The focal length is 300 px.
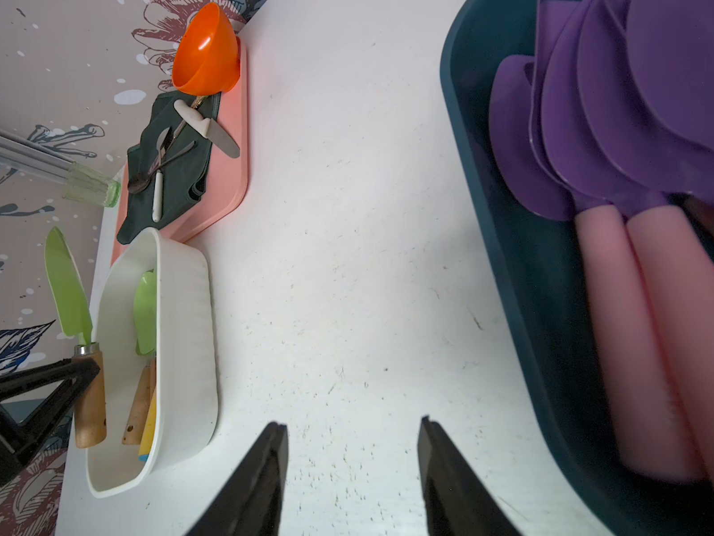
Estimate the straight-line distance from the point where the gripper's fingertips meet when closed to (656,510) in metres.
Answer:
0.111

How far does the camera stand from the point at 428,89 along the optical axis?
0.246m

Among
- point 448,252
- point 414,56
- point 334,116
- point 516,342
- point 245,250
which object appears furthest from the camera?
point 245,250

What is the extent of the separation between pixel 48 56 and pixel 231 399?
623 mm

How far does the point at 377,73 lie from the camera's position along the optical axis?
0.917ft

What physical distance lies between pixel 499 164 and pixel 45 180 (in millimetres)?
896

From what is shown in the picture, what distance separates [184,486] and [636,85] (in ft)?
1.487

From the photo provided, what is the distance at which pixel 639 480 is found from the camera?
11.7cm

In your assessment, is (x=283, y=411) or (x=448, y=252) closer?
(x=448, y=252)

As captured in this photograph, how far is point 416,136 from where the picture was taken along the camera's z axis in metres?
0.242

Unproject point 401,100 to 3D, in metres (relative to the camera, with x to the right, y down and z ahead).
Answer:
(0.038, -0.133, 0.257)

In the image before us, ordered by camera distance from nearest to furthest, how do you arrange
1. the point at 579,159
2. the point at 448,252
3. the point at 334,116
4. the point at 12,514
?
the point at 579,159, the point at 448,252, the point at 334,116, the point at 12,514

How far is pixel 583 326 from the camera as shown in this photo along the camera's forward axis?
0.525 ft

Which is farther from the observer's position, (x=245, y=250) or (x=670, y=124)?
(x=245, y=250)

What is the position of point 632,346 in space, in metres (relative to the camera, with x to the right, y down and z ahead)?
(0.108, 0.029, 0.121)

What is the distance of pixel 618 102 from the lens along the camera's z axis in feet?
0.441

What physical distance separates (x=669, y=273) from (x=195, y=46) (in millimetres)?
548

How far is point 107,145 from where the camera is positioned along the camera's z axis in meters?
0.646

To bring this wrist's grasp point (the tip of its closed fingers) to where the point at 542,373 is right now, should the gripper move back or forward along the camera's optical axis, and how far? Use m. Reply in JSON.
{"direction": "forward", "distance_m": 0.020}

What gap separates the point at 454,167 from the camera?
0.719 ft

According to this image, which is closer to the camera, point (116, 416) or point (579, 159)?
point (579, 159)

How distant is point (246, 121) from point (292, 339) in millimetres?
277

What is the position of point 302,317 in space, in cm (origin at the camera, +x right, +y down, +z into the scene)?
(-4.9, 4.1, 26.9)

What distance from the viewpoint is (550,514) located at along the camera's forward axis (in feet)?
0.506

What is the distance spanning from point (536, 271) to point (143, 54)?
67.9 centimetres

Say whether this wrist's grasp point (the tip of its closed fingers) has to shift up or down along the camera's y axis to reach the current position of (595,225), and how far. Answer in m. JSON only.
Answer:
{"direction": "up", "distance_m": 0.068}

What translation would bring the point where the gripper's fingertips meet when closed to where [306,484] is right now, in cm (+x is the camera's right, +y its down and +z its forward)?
(-3.7, 10.6, 13.7)
